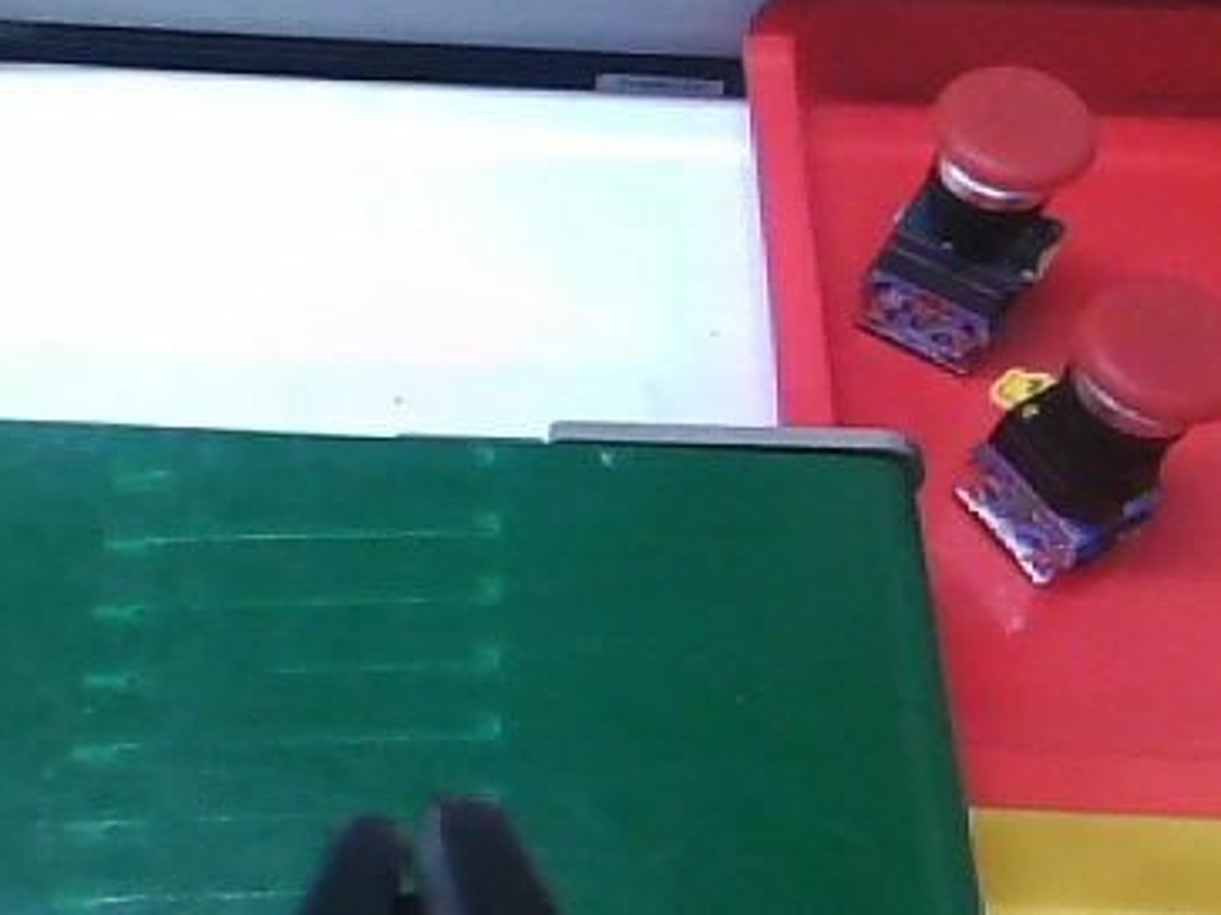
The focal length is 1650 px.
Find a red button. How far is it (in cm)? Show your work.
Location: (1014, 129)
Opposite edges: (940, 134), (1094, 134)
Span in the image = 1094 - 940 = 154 px
Physical span ≈ 3.5 cm
Distance from the camera = focal length * physical span / span in the image = 1650 * 3.5 / 154 = 37.5 cm
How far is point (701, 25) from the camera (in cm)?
48.5
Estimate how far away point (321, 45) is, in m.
0.503
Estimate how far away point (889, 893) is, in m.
0.299
